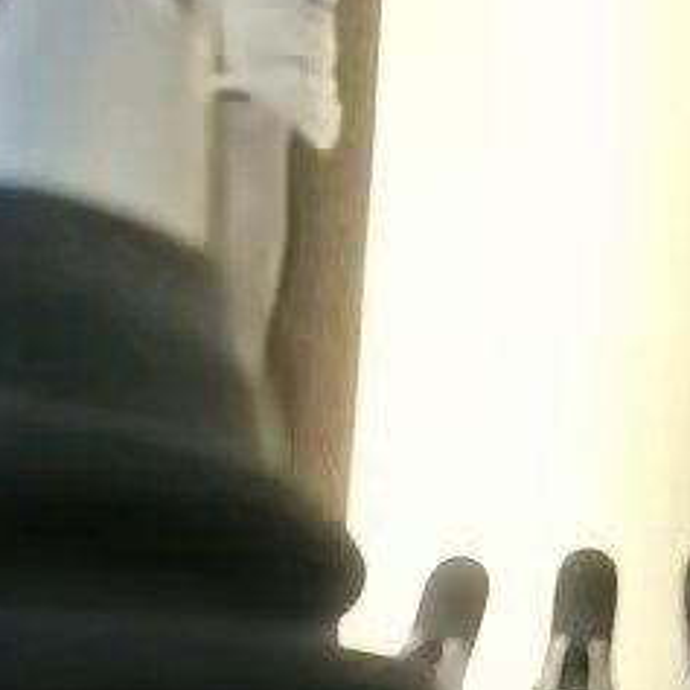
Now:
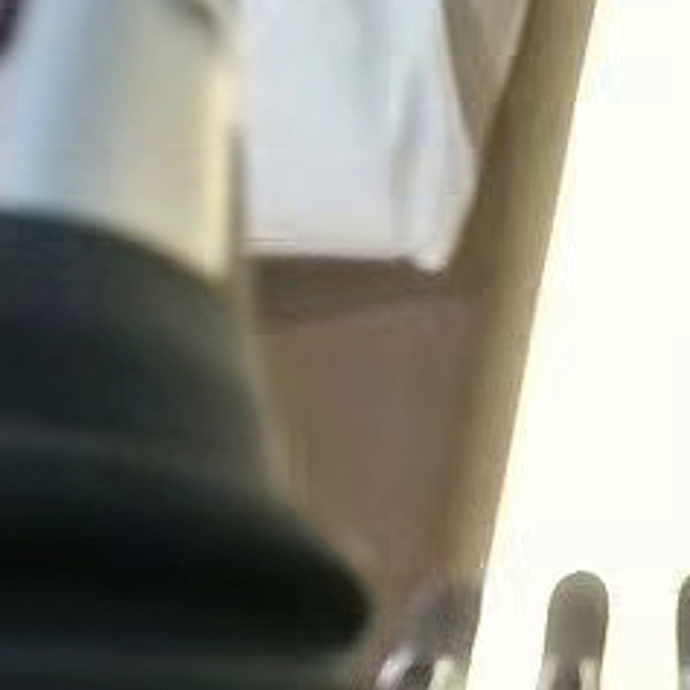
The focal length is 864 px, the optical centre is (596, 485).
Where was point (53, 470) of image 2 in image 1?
on the gripper
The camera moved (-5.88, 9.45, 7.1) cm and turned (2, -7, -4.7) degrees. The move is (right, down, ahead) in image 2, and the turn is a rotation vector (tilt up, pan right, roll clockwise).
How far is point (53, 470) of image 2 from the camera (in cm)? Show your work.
Same point in image 1: it moves with the camera, so can't triangulate
Depth by eye: about 5.4 cm
